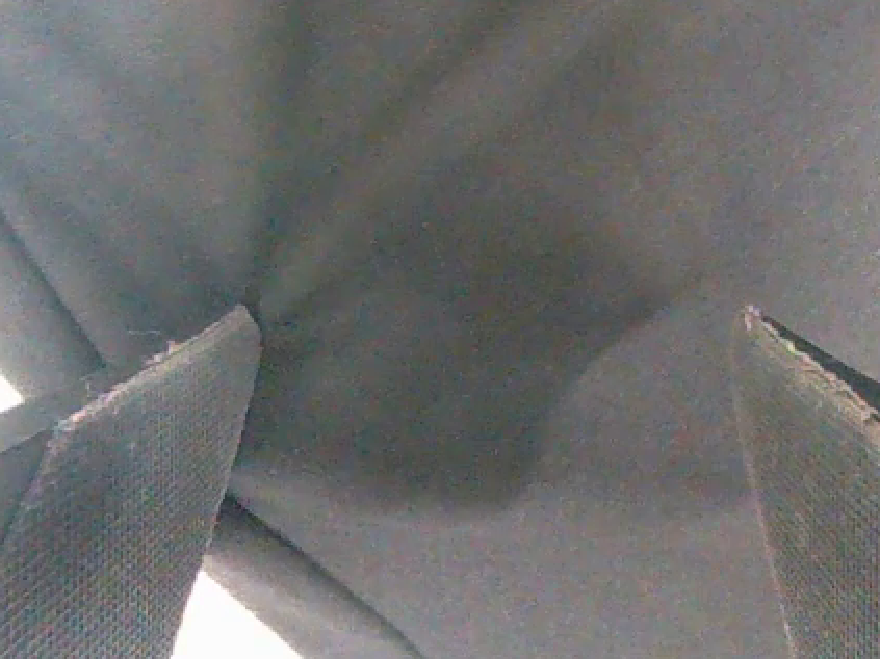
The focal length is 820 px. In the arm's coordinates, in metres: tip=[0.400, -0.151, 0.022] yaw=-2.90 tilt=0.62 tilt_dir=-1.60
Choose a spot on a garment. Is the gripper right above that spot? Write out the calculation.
Garment: at (481, 50)
Spot straight below the gripper: (479, 300)
Error right in the picture ≈ 0.000 m
Error up in the picture ≈ 0.047 m
Picture right, in the arm's axes = (cos(yaw), sin(yaw)) = (cos(-2.90), sin(-2.90)) = (-0.971, -0.239)
Picture up, in the arm's axes = (-sin(yaw), cos(yaw)) = (0.239, -0.971)
Move = error right × picture right + error up × picture up = 0.000 × (-0.971, -0.239) + 0.047 × (0.239, -0.971) = (0.011, -0.046) m
Goal = tip + move = (0.400, -0.151) + (0.011, -0.046) = (0.411, -0.197) m
Length of the move = √(0.011² + (-0.046)²) = 0.047 m
Lined up (within 0.02 m)? 0.047 ≥ 0.02, so no
